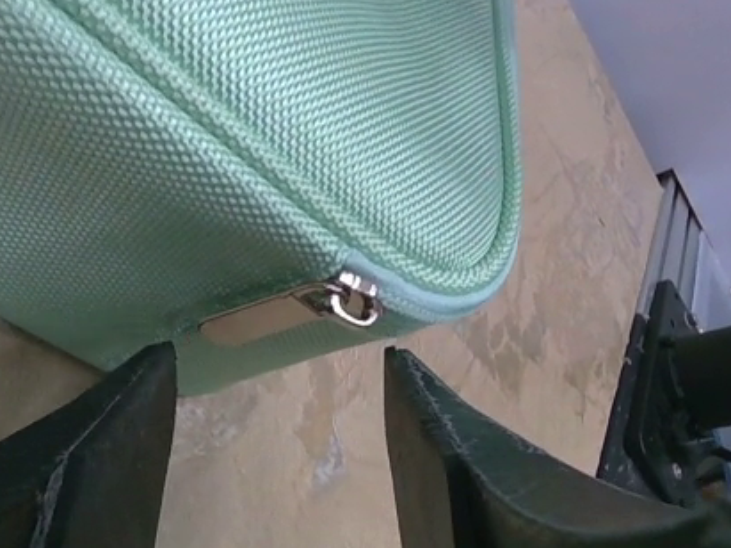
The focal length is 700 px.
Query: Hey, which is nearer the camera, point <498, 89> or point <251, 93>?
Result: point <251, 93>
Query: For this image, determine the depth of point <306, 4>.
Result: 12.5 centimeters
Query: Give me the range from the camera to point <132, 96>.
Result: 9.4 centimeters
Query: Which of point <655, 367> and point <386, 264> is at the front, depth-wise?
Result: point <386, 264>
Query: Estimate how far from the lens point <127, 237> is.
Result: 11.9 centimeters
